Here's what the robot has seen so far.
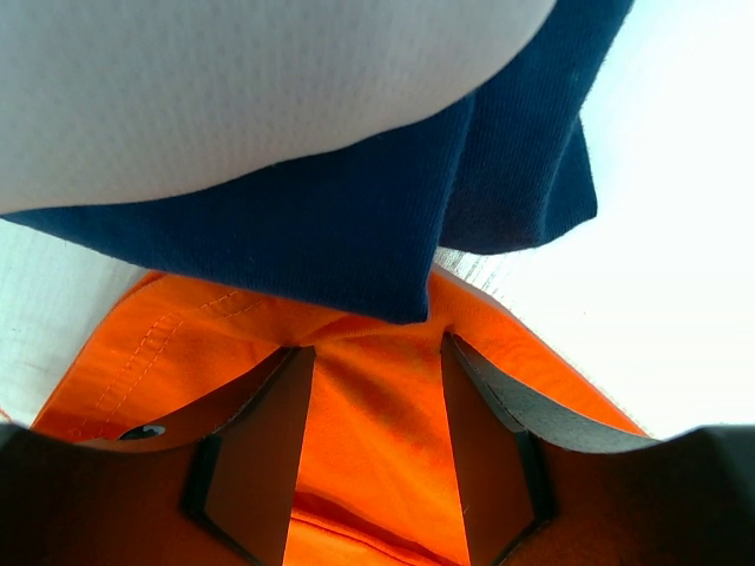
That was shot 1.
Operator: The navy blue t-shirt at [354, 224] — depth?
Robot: 72 mm
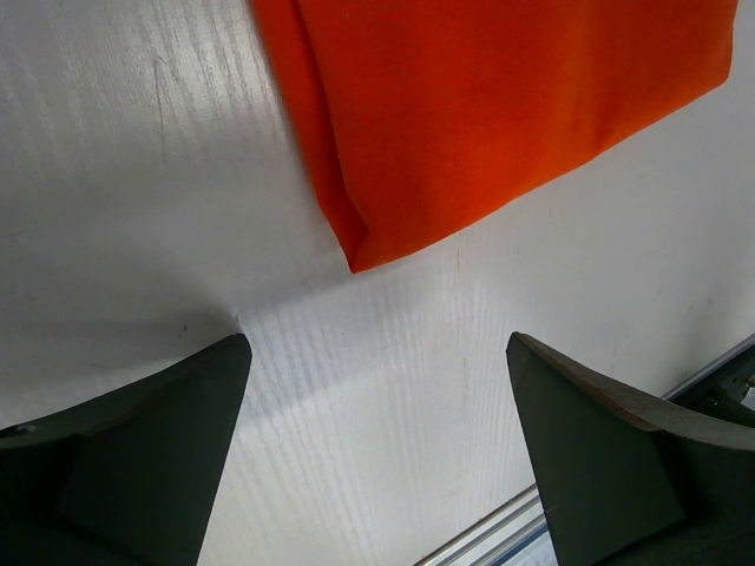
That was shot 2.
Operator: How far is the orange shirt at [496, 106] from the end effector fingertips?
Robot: 84 mm
